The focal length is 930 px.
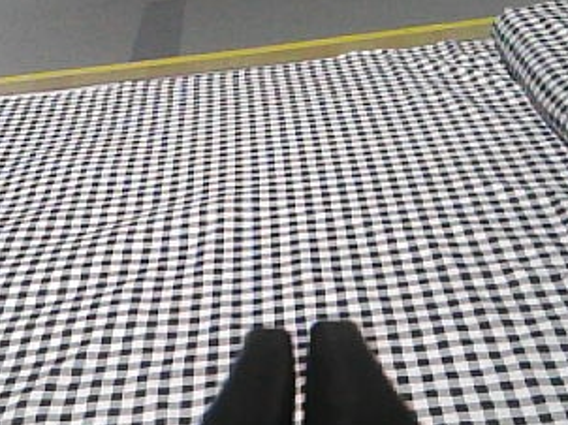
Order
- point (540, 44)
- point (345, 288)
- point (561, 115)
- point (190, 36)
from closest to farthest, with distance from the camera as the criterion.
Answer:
1. point (345, 288)
2. point (561, 115)
3. point (540, 44)
4. point (190, 36)

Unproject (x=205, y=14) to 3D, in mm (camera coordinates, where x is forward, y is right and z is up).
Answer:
(3579, -305, 774)

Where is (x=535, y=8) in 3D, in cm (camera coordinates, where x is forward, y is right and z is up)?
(139.3, 38.2, 31.1)

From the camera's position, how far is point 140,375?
86.8 cm

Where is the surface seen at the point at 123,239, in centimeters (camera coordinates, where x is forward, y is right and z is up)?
(108.5, -18.7, -3.1)

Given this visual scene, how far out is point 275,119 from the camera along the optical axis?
1.316 meters

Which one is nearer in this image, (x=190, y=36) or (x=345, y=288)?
(x=345, y=288)

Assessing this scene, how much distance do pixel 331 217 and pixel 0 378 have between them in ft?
1.283

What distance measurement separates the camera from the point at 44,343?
0.931 metres

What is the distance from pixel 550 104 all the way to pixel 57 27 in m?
2.872

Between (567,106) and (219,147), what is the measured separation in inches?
18.01

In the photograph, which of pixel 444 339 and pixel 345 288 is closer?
pixel 444 339

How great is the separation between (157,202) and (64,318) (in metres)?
0.234

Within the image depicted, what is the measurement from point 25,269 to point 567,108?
67.1 centimetres

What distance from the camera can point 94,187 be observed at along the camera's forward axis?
1.214 metres

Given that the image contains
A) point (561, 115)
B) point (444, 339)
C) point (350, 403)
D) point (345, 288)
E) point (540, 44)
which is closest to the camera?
point (350, 403)

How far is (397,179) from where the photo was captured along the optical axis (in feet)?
3.647

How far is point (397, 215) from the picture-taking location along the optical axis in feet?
3.420

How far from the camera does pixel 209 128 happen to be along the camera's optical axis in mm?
1316

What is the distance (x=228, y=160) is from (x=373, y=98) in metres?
0.248

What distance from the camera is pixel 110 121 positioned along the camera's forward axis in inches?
55.03

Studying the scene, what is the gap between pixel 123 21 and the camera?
3.637 meters

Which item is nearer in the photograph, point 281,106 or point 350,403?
point 350,403
